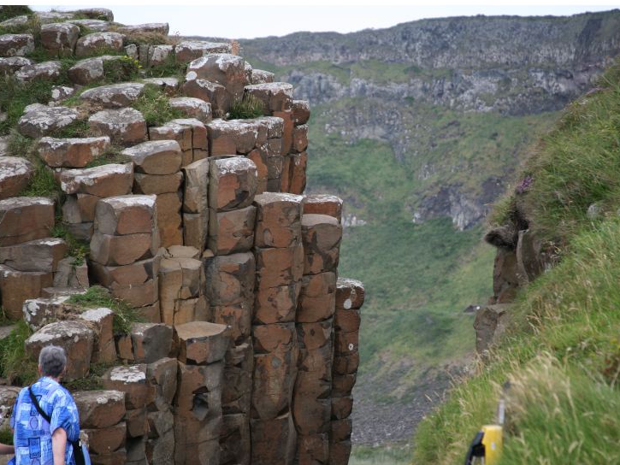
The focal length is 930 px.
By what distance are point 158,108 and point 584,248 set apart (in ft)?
33.7

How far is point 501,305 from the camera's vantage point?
19.2 meters

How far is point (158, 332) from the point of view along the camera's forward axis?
16229 millimetres

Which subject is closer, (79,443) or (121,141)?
(79,443)

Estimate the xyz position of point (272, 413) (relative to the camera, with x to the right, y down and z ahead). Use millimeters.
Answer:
(-907, 4359, 22249)

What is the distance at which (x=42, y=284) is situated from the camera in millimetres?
16043

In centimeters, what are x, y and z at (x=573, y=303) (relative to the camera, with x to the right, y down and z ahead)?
(329, 88, 1152)

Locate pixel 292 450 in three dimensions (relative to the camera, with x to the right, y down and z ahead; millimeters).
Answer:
(-455, 5502, 23306)

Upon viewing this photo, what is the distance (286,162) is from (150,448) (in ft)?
36.1

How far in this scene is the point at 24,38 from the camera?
22.2 m

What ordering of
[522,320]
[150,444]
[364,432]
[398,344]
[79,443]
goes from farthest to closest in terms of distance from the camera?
[398,344], [364,432], [150,444], [522,320], [79,443]

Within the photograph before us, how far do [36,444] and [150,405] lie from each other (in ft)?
23.2

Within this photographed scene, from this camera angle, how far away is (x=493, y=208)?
65.2 ft

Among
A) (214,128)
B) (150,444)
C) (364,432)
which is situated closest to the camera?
(150,444)

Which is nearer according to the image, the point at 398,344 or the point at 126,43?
the point at 126,43

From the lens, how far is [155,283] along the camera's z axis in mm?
17144

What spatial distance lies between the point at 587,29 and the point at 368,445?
28.1 metres

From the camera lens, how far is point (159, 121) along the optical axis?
19.5 m

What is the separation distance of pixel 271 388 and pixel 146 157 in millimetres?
6809

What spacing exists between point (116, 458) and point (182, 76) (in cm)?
1126

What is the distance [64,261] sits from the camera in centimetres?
1628

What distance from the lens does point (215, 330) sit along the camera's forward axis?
18.1 metres

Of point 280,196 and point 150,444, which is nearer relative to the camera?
point 150,444
